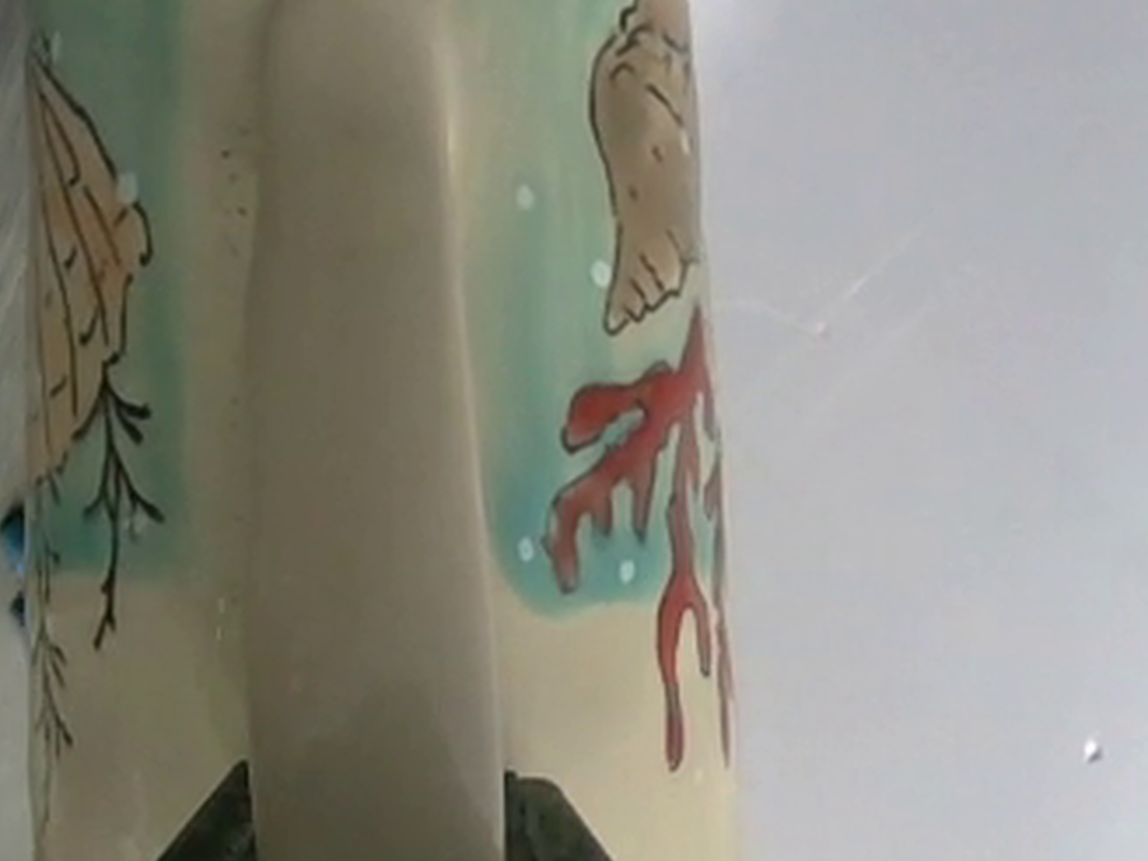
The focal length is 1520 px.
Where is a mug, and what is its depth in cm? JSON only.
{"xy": [372, 407], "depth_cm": 12.6}
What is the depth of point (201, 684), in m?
0.15
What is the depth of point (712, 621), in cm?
17.1
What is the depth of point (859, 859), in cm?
51.3
